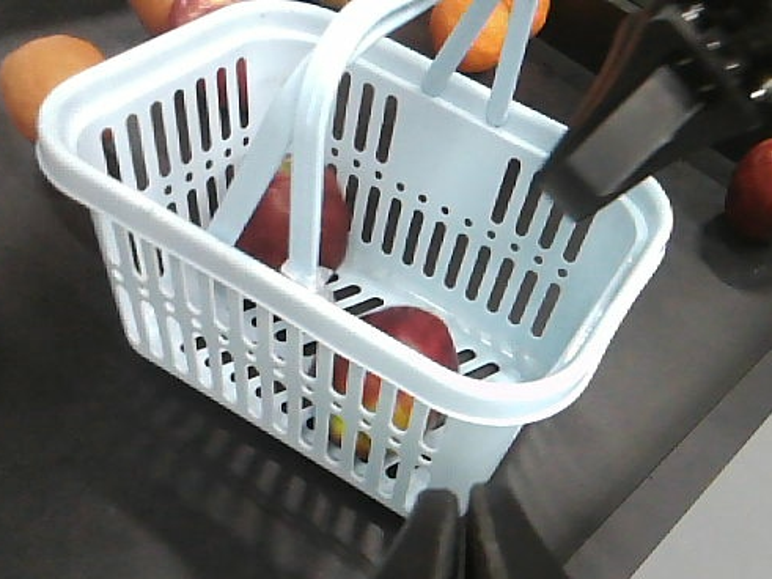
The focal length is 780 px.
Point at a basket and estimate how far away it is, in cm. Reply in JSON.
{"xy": [170, 137], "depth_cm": 40.7}
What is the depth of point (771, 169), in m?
0.600
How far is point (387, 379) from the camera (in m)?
0.297
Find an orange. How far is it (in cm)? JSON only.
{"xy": [44, 62], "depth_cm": 50.6}
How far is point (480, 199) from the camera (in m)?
0.450
